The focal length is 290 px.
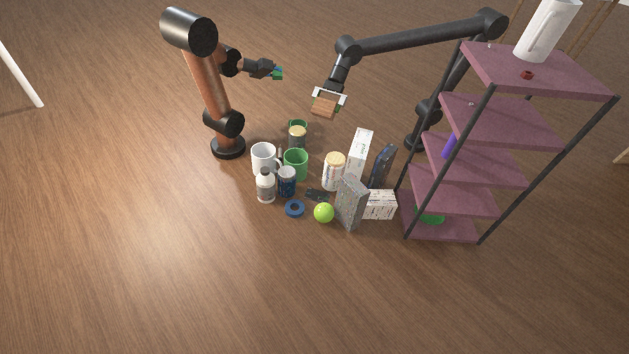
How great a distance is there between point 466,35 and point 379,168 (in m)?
0.50

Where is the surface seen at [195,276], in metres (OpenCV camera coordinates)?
(-0.329, 0.274, 0.813)

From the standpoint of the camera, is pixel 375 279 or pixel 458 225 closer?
pixel 375 279

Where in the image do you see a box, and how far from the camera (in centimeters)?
[382,166], 95.7 centimeters

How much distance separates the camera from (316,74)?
1644 millimetres

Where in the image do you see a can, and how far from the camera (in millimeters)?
(297, 137), 1079 millimeters

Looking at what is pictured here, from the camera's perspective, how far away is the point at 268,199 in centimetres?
99.1

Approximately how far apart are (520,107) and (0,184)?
1.59 metres

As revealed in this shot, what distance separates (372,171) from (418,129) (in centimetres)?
34.7

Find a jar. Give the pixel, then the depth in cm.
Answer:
(286,181), 96.1 cm

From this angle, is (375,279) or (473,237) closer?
(375,279)

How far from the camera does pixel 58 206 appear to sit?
0.93 m

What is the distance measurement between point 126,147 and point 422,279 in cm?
114.9

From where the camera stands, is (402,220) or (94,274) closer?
(94,274)

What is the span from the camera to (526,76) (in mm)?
575

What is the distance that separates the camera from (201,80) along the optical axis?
879mm

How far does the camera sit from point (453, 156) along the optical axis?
0.68 metres

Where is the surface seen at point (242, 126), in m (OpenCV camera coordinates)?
(-0.266, -0.188, 1.087)

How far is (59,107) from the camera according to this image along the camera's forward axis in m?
1.26

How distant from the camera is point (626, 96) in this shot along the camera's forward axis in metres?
1.77
